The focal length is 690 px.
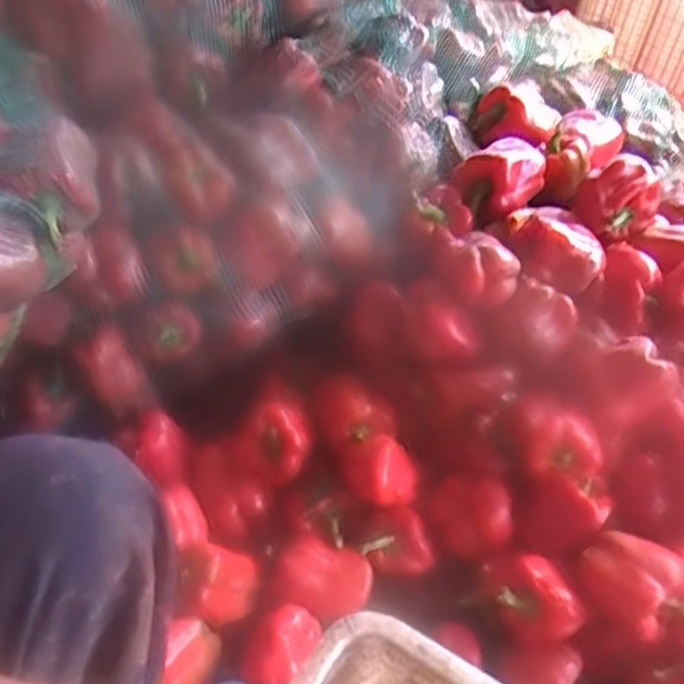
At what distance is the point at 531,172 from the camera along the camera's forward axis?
913 millimetres

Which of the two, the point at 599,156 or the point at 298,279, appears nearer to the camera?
the point at 298,279

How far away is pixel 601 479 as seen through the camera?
0.776 meters

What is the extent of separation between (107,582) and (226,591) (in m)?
0.421

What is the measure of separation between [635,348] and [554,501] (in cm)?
18.3

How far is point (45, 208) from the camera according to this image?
27.43 inches

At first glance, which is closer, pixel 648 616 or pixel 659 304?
pixel 648 616

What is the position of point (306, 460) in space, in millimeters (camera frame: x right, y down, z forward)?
(-42, 140, 814)

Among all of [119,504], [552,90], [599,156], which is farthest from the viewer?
[552,90]

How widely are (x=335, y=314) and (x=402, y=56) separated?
1.264 feet

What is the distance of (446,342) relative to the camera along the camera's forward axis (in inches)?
32.98

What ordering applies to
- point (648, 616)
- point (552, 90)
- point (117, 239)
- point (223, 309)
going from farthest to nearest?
point (552, 90), point (223, 309), point (117, 239), point (648, 616)

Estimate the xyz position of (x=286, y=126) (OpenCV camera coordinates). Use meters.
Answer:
(-0.075, -0.292, 0.936)

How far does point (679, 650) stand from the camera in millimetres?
668

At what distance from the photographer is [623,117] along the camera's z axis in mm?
1471

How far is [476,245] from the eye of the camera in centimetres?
80.5

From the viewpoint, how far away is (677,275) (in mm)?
814

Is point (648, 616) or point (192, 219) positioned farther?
point (192, 219)

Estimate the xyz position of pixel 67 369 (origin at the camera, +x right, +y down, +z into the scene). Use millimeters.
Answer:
(-365, 36, 916)

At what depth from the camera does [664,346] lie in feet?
2.922

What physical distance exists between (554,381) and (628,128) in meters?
0.923

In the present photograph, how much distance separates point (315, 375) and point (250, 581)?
318 millimetres

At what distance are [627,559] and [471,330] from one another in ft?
0.977
